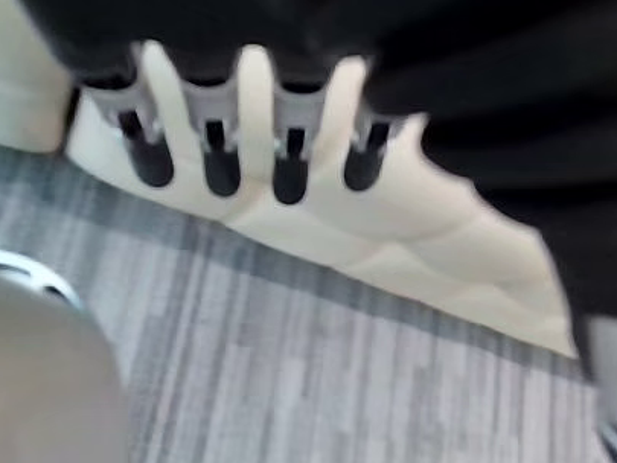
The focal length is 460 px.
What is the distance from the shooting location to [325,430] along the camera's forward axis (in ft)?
2.403

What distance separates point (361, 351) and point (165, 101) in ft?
1.877

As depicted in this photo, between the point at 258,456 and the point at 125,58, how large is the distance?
0.669 meters

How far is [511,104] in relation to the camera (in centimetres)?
7.8

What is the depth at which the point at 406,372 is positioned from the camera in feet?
2.817

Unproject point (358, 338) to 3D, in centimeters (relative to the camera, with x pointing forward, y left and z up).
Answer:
(81.6, -9.1, -19.4)

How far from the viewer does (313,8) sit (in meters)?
0.065

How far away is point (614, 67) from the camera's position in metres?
0.091

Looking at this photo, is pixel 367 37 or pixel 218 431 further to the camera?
pixel 218 431

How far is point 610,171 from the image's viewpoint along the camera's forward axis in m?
0.082

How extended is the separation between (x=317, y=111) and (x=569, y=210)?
0.084 m

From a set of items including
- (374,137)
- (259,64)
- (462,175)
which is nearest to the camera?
(462,175)

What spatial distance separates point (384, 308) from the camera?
864 millimetres

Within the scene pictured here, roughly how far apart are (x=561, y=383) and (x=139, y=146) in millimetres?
1239

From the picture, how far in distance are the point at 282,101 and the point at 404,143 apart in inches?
12.41

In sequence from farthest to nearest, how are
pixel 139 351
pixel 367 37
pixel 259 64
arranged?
1. pixel 139 351
2. pixel 259 64
3. pixel 367 37

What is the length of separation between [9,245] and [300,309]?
426 millimetres

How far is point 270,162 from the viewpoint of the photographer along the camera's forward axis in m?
0.453

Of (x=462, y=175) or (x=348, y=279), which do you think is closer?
(x=462, y=175)

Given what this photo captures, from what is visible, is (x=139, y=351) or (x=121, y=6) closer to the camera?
(x=121, y=6)

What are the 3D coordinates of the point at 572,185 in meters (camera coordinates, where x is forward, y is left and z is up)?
(0.088, -0.047, 0.008)

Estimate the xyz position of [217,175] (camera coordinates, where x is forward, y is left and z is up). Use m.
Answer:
(0.165, 0.032, 0.019)

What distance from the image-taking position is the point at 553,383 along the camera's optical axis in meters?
1.102
